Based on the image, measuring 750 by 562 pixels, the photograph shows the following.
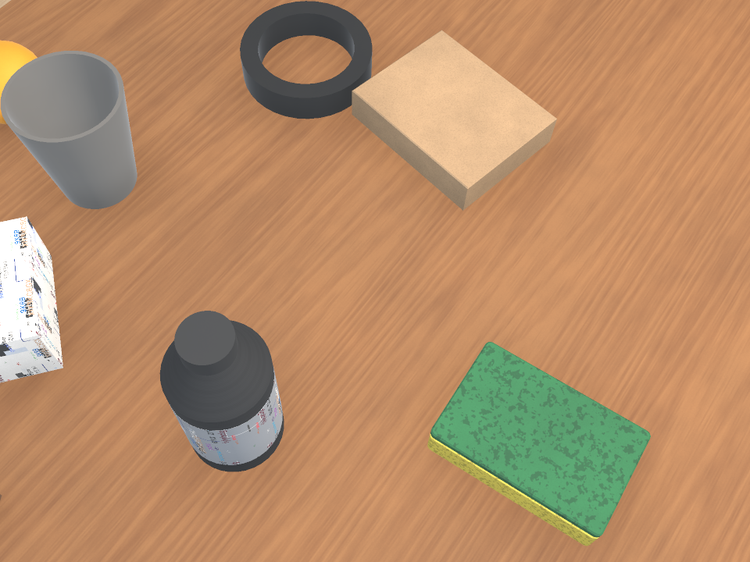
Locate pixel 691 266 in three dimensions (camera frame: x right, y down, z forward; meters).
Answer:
(0.226, -0.010, 0.590)

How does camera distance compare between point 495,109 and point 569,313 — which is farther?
point 495,109

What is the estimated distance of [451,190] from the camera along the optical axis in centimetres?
60.3

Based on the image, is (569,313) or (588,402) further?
(569,313)

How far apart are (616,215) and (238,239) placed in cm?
27.8

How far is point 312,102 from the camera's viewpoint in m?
0.63

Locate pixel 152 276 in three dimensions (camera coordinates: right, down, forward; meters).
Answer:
(-0.155, -0.003, 0.574)

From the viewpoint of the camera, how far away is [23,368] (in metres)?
0.52

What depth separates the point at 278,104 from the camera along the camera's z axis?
2.095ft

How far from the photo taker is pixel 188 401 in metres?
0.43

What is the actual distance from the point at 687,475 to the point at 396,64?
0.36 meters

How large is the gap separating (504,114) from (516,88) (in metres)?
0.03

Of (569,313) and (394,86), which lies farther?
(394,86)

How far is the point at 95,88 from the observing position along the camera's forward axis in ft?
1.88

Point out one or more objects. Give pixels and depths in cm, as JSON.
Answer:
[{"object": "cup", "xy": [71, 109], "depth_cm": 58.7}, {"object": "bottle", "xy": [223, 391], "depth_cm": 42.2}]

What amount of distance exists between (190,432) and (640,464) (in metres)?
0.28

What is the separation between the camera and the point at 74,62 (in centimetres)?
55.7

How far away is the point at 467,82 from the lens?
2.072 ft
